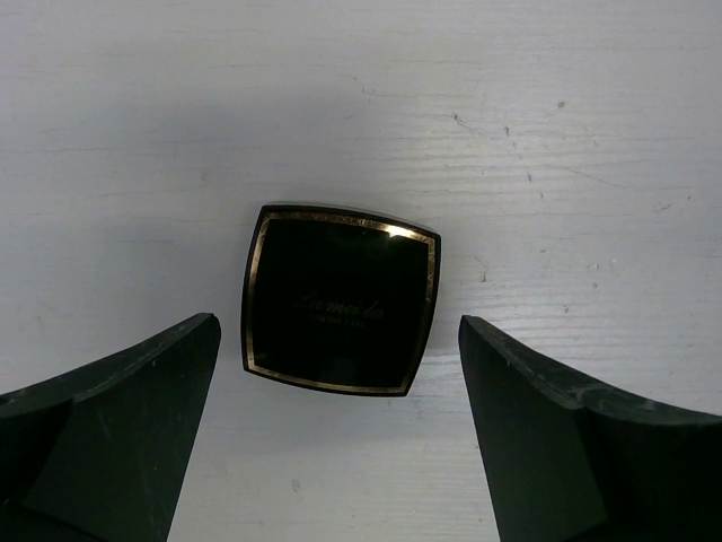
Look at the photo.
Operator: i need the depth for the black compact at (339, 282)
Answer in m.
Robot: 0.152
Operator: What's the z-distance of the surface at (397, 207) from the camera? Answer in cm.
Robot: 16.3
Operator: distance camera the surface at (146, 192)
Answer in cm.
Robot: 16.4
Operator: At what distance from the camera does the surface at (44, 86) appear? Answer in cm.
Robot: 15.6
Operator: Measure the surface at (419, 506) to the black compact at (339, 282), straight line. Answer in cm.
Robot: 11.2
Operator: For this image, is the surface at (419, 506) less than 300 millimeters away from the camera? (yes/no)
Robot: Yes.
